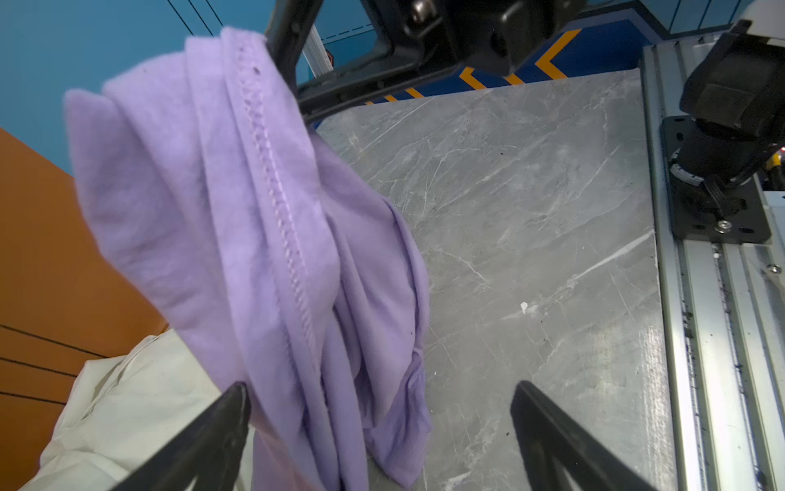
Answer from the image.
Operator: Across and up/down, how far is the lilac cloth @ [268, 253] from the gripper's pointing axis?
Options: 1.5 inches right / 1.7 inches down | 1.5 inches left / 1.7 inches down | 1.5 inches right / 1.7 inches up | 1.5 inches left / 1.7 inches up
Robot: 1.5 inches left / 1.7 inches up
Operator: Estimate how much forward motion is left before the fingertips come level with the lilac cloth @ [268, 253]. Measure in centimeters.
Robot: 1.9 centimeters.
